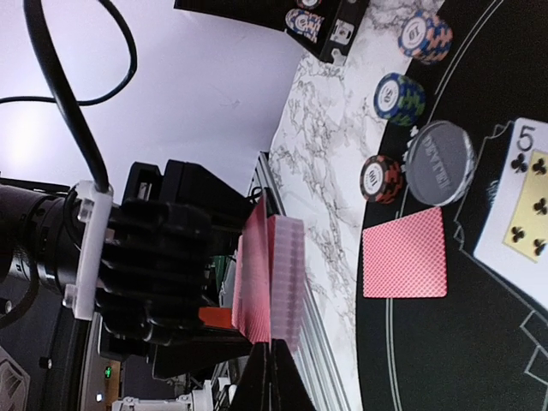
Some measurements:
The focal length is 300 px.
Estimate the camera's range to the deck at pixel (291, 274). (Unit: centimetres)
The camera is 12.5cm from the deck at pixel (291, 274).
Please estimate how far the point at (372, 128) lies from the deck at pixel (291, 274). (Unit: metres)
Somewhere around 0.203m.
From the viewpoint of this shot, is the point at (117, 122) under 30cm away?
no
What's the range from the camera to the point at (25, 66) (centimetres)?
Roughly 43.7cm.
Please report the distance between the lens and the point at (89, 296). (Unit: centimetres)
6.5cm or so.
